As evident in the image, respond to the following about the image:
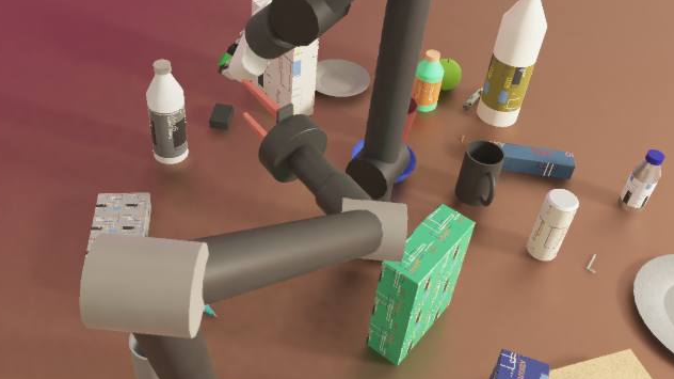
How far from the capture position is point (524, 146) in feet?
4.593

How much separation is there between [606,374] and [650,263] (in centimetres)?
29.2

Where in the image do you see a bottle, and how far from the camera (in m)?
(428,81), 1.460 m

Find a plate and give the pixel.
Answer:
[340,78]

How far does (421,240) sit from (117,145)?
686mm

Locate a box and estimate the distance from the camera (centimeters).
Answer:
[418, 283], 91.9 centimeters

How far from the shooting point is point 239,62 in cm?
100.4

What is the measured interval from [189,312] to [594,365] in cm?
78.5

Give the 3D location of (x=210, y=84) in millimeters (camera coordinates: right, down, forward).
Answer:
(-280, -231, 1519)

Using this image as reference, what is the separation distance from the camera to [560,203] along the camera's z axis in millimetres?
1146

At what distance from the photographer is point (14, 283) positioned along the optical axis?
1102 millimetres

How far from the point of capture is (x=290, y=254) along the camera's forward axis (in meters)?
0.576

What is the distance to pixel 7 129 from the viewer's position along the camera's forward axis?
135.9cm

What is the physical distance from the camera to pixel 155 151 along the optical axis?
1319mm

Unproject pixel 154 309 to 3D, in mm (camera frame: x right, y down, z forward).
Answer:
(-116, 75, 438)

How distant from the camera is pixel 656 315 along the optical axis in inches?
45.45
